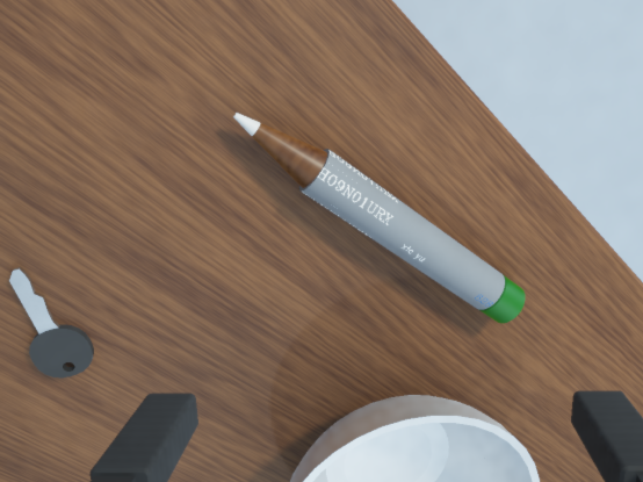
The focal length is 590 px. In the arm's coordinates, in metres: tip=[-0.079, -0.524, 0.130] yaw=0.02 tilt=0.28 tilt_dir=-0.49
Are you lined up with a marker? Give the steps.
Marker: at (390, 222)
Going straight down, the gripper lands at: (305, 213)
Error right in the image ≈ 0.028 m
Error up in the image ≈ 0.000 m
Image right, in the arm's axes = (cos(yaw), sin(yaw)) = (cos(0.02), sin(0.02)) = (1.000, 0.020)
Image up, in the arm's axes = (-sin(yaw), cos(yaw)) = (-0.020, 1.000)
Move = error right × image right + error up × image up = 0.028 × (1.000, 0.020) + 0.000 × (-0.020, 1.000) = (0.028, 0.001) m
New position = tip + move = (-0.079, -0.524) + (0.028, 0.001) = (-0.051, -0.523) m
Distance to move = √(0.028² + 0.001²) = 0.028 m
Lined up (within 0.02 m)? 0.028 ≥ 0.02, so no
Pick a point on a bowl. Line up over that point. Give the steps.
Bowl: at (413, 472)
Going straight down, the gripper lands at: (305, 213)
Error right in the image ≈ 0.042 m
Error up in the image ≈ -0.128 m
Image right, in the arm's axes = (cos(yaw), sin(yaw)) = (cos(0.02), sin(0.02)) = (1.000, 0.020)
Image up, in the arm's axes = (-sin(yaw), cos(yaw)) = (-0.020, 1.000)
Move = error right × image right + error up × image up = 0.042 × (1.000, 0.020) + (-0.128) × (-0.020, 1.000) = (0.045, -0.127) m
New position = tip + move = (-0.079, -0.524) + (0.045, -0.127) = (-0.034, -0.651) m
Distance to move = √(0.045² + (-0.127)²) = 0.135 m
Lined up before the move (within 0.02 m)? 0.135 ≥ 0.02, so no
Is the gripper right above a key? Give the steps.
Key: at (51, 335)
Going straight down, the gripper lands at: (305, 213)
Error right in the image ≈ -0.092 m
Error up in the image ≈ -0.035 m
Image right, in the arm's axes = (cos(yaw), sin(yaw)) = (cos(0.02), sin(0.02)) = (1.000, 0.020)
Image up, in the arm's axes = (-sin(yaw), cos(yaw)) = (-0.020, 1.000)
Move = error right × image right + error up × image up = -0.092 × (1.000, 0.020) + (-0.035) × (-0.020, 1.000) = (-0.091, -0.037) m
New position = tip + move = (-0.079, -0.524) + (-0.091, -0.037) = (-0.170, -0.561) m
Distance to move = √((-0.091)² + (-0.037)²) = 0.098 m
Lined up (within 0.02 m)? 0.098 ≥ 0.02, so no
